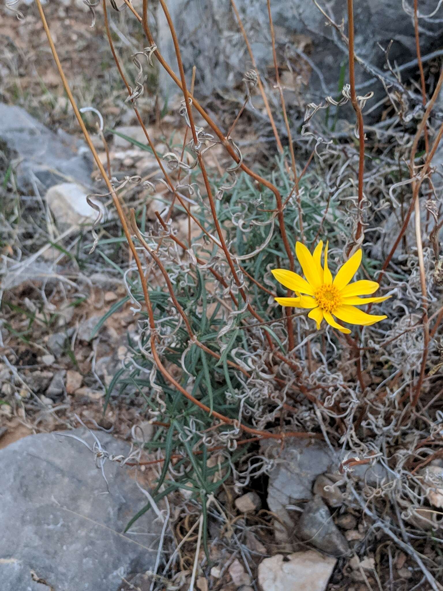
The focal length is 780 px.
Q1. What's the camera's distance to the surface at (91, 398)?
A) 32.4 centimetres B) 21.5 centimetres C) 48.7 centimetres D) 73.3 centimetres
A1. C) 48.7 centimetres

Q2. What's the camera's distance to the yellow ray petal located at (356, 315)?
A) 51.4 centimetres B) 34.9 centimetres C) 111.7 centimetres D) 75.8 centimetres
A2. B) 34.9 centimetres

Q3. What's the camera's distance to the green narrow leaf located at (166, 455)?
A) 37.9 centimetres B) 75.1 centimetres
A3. A) 37.9 centimetres

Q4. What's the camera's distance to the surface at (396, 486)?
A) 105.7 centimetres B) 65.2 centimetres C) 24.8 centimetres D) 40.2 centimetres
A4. D) 40.2 centimetres

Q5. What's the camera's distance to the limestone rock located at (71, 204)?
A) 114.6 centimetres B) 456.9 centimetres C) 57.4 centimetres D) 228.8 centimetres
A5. C) 57.4 centimetres

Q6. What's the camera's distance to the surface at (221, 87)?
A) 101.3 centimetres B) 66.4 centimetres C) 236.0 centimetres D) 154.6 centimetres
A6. B) 66.4 centimetres

